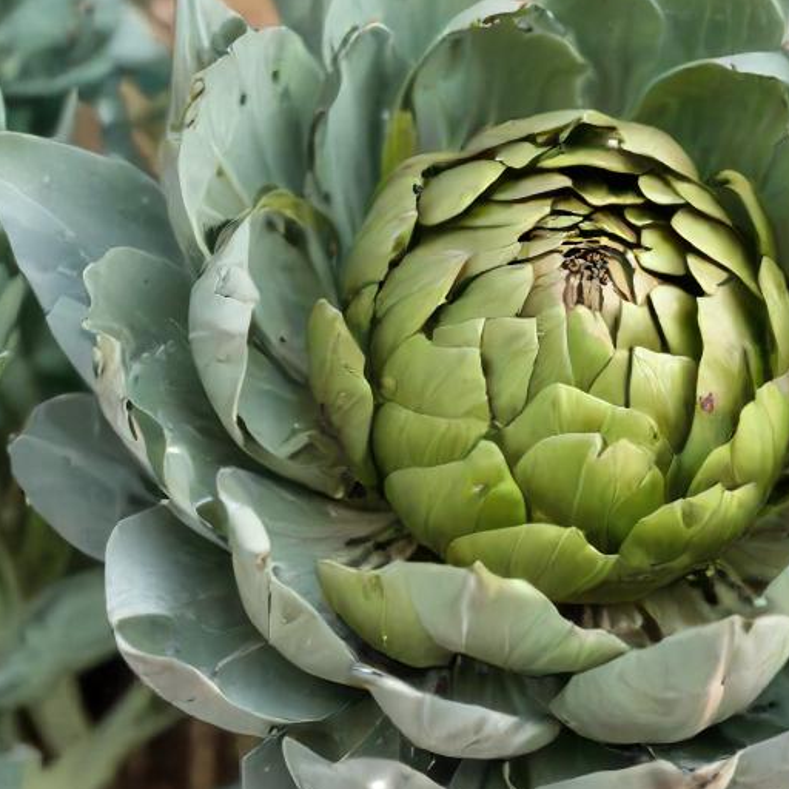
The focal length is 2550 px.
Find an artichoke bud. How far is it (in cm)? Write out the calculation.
Pixel: (563, 358)
Edge pixels: (378, 196), (752, 518)
Size in pixels = √((752 − 378)² + (518 − 196)²) = 494 px
Actual size ≈ 9.6 cm
Distance = focal length × actual size ÷ size in pixels = 2550 × 9.6 ÷ 494 = 49.6 cm
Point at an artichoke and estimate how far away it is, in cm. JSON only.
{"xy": [574, 396], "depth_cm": 48.0}
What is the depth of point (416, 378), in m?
0.49
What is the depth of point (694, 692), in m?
0.45
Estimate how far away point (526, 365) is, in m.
0.48
